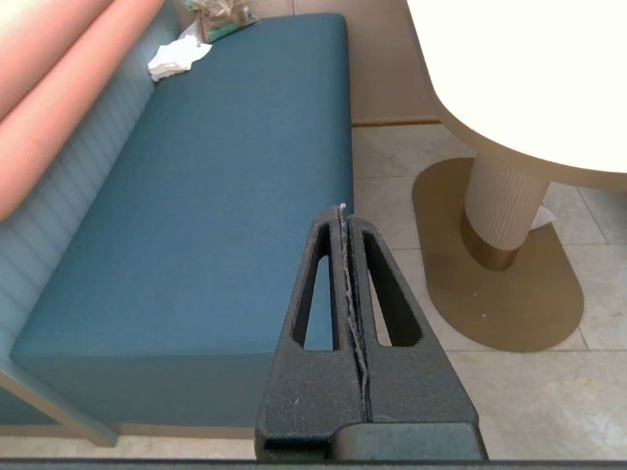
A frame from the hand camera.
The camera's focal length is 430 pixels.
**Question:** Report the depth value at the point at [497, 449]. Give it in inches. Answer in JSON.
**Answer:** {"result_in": 34.5}

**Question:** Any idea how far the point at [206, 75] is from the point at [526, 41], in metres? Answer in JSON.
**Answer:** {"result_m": 0.790}

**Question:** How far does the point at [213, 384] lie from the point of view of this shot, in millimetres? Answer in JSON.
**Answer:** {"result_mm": 614}

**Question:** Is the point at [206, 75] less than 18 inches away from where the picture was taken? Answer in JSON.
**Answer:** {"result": false}

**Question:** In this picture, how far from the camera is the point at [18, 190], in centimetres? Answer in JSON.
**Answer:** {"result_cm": 54.8}

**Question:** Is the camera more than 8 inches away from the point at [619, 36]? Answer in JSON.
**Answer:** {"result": true}

